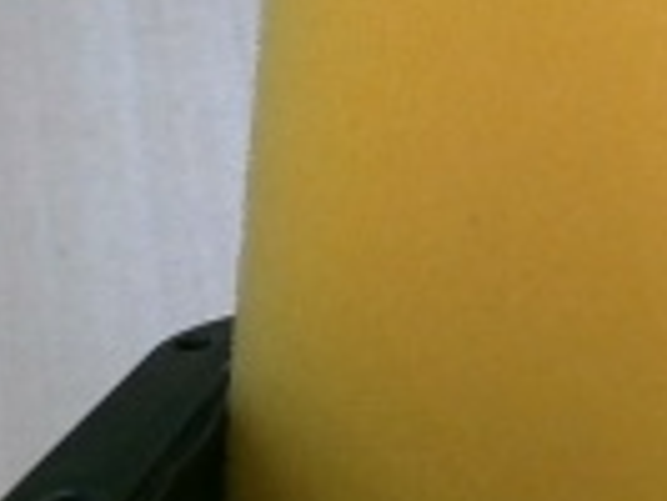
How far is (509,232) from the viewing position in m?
0.072

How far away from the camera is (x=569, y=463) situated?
70 millimetres

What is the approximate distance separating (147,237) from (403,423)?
0.131 m

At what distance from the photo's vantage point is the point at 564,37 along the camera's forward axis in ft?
0.237

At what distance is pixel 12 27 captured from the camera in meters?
0.211

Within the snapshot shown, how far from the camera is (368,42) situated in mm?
76

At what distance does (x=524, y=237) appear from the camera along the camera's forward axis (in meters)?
0.072

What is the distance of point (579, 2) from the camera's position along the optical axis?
72 mm

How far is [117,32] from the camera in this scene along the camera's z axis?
205mm

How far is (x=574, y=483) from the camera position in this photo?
0.070 metres

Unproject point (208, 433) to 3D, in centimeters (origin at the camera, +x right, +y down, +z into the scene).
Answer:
(-0.8, 1.3, 7.7)

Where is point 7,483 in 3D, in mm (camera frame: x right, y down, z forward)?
(-55, 41, 202)

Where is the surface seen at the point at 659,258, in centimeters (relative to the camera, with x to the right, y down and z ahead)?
(2.2, 0.0, 7.0)
